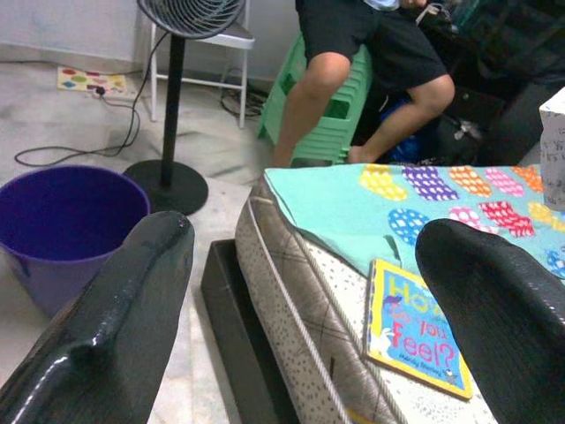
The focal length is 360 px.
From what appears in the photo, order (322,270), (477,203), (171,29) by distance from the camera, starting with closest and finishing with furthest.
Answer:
(322,270), (171,29), (477,203)

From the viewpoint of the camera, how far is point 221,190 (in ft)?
4.368

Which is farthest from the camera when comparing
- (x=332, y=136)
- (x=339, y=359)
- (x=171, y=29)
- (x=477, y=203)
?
(x=332, y=136)

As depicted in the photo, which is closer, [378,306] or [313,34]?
[378,306]

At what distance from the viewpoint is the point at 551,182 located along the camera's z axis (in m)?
0.223

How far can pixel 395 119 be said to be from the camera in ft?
4.518

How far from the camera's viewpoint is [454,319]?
0.286ft

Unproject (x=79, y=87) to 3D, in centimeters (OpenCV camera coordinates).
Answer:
(-86.2, -52.8, 151.5)

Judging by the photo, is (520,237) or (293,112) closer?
(520,237)

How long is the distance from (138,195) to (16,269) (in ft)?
0.869

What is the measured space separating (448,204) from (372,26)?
2.221ft

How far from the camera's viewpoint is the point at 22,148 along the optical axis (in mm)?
1174

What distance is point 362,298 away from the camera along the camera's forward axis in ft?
1.917

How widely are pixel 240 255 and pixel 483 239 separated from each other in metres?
0.753

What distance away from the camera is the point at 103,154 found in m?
1.275

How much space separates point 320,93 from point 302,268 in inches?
24.80

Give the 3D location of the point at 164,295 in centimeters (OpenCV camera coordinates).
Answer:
(-2.6, 1.8, 7.8)

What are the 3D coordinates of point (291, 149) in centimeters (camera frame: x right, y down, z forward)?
(3.3, -22.6, 131.1)

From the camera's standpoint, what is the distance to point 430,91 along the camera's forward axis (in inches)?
49.43

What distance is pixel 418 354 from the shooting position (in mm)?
519

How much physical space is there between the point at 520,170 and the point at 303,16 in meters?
0.919

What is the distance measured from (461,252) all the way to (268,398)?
656 millimetres

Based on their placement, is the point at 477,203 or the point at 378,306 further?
the point at 477,203
